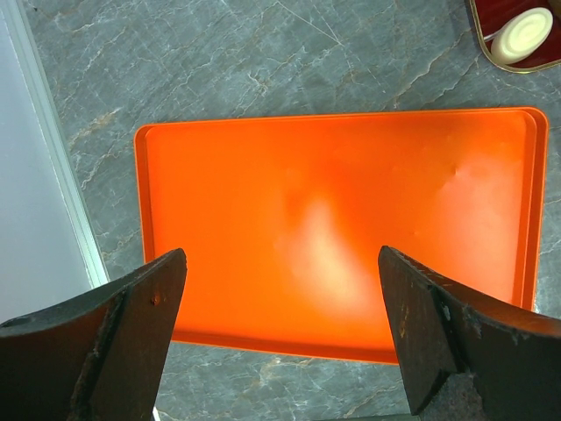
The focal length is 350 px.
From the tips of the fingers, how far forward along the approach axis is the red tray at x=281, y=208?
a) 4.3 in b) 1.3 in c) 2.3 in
a

